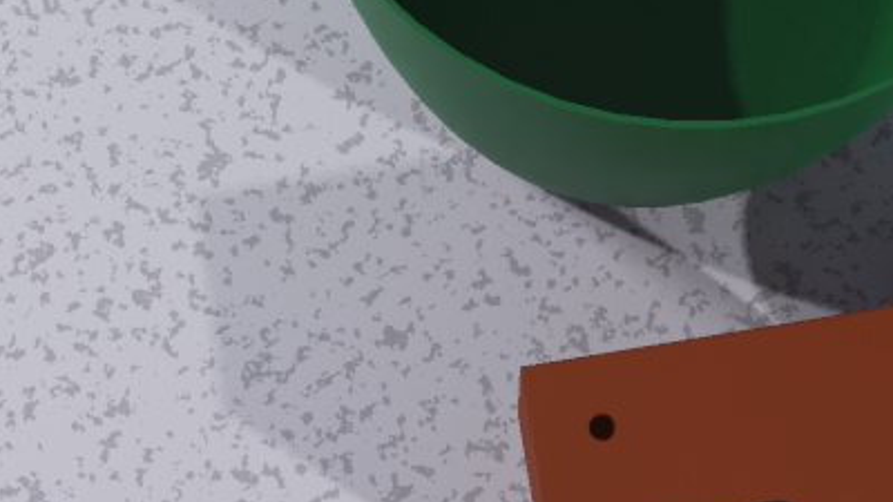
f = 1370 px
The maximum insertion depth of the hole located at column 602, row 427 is 4 mm.
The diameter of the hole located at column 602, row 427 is 5 mm.
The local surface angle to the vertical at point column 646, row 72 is 90 degrees.
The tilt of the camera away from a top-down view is 13 degrees.
